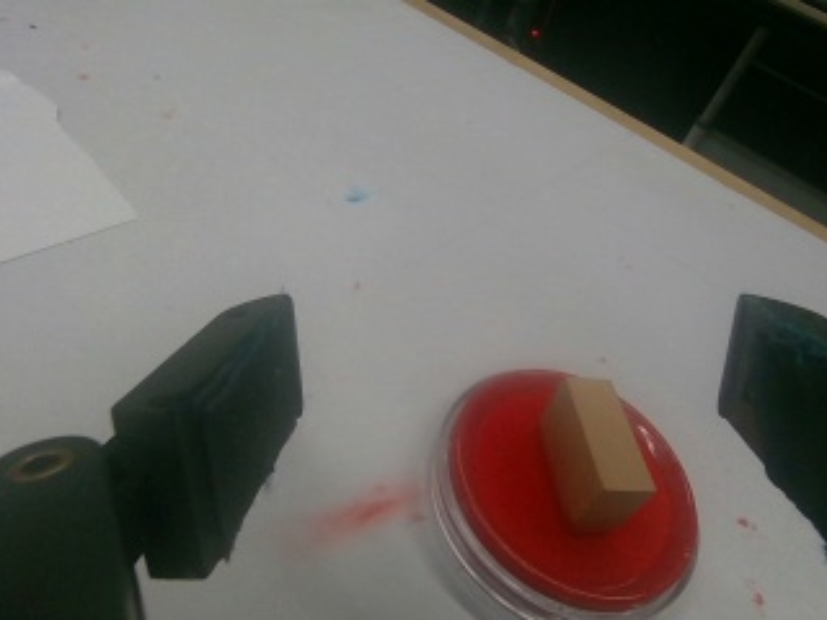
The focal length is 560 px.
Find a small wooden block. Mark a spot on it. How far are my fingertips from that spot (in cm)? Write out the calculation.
Where the fingertips would meet: at (511, 342), depth ≈ 11.2 cm
Small wooden block: at (603, 479), depth ≈ 13.4 cm
Forward = object depth - fingertip depth = 13.4 - 11.2 = 2.2 cm
Right of the fingertips ≈ 2.4 cm
Down from the fingertips ≈ 3.4 cm
Total distance = sqrt(forward^2 + right^2 + down^2) = sqrt(2.2^2 + 2.4^2 + 3.4^2) = 4.7 cm
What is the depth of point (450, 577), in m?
0.145
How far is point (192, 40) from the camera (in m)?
0.318
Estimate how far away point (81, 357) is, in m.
0.157
